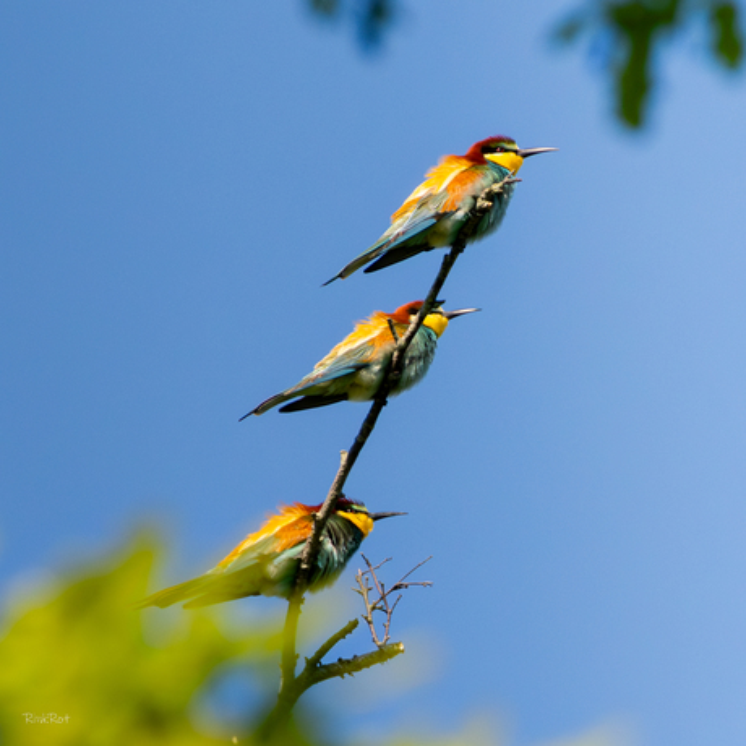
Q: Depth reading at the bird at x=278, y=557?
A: 100.4 cm
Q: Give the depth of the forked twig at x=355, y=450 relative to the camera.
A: 91.8 cm
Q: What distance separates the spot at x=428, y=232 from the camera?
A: 111.9 cm
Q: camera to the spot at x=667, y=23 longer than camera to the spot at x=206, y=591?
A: no
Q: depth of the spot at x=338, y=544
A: 103.5 cm
